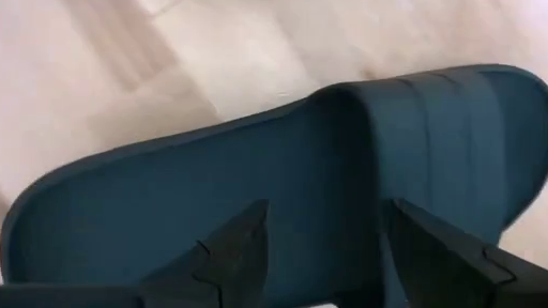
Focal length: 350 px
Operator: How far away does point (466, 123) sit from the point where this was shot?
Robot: 12.9 cm
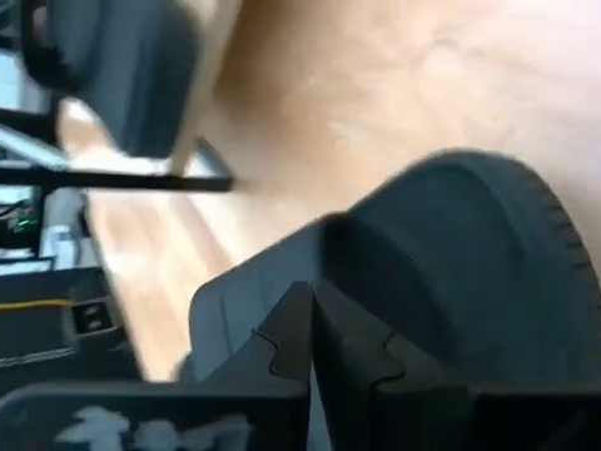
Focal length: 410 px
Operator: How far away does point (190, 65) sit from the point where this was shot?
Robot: 17.6 cm
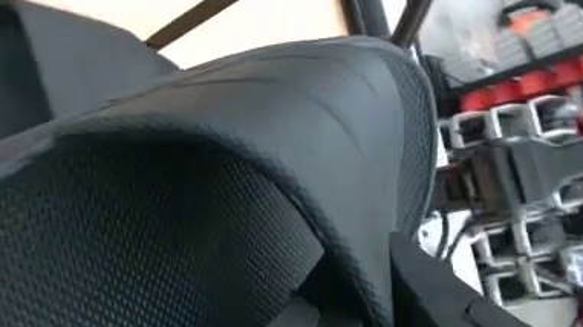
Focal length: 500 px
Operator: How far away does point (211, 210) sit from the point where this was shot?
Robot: 13.9 cm
